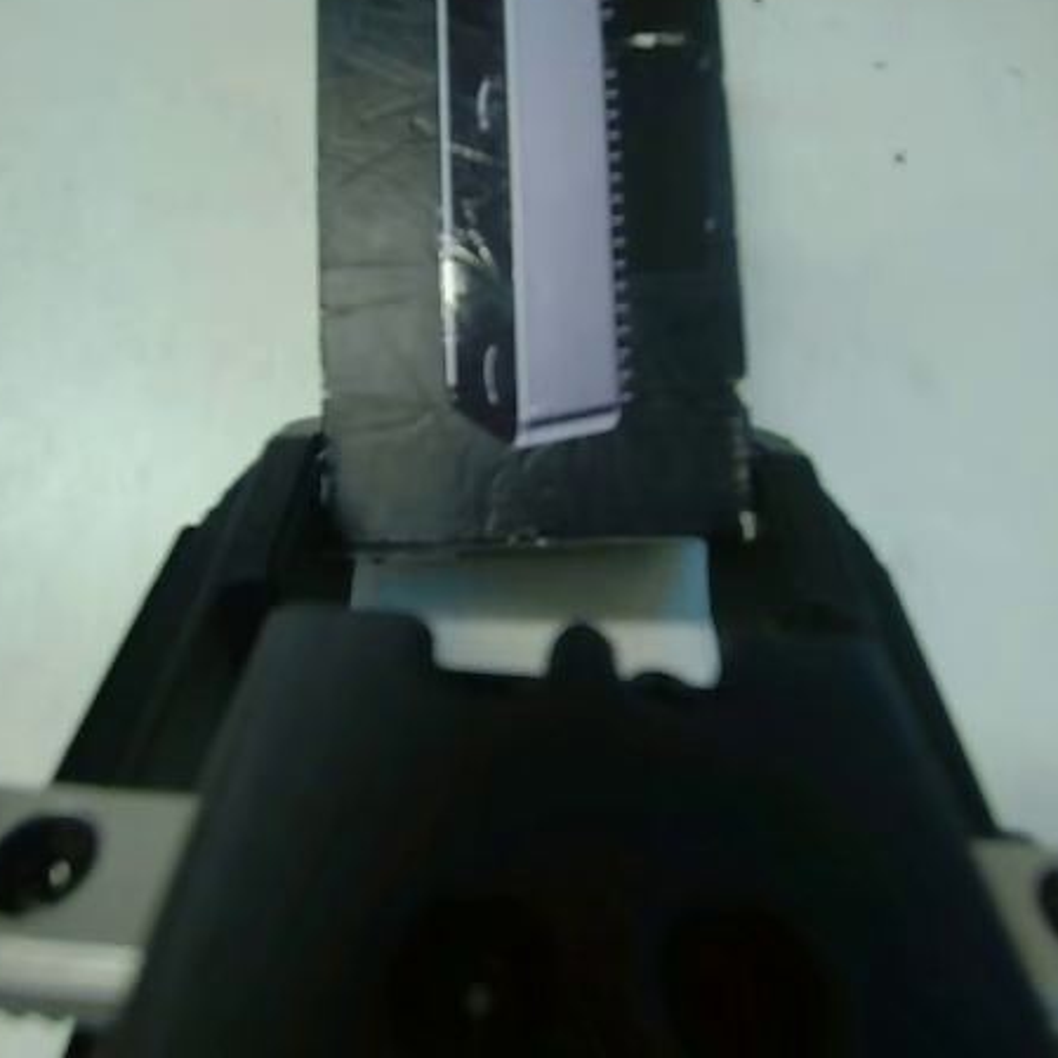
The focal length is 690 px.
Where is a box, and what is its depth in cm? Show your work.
Position in the image: (533, 356)
Opposite edges: (321, 238), (733, 226)
Span in pixels = √((733 - 321)² + (238 - 226)²) = 412 px
Actual span ≈ 5.6 cm
Distance = focal length × actual span / span in pixels = 690 × 5.6 / 412 = 9.4 cm
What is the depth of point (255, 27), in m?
0.13
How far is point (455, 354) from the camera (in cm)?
9.2
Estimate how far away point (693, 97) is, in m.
0.10
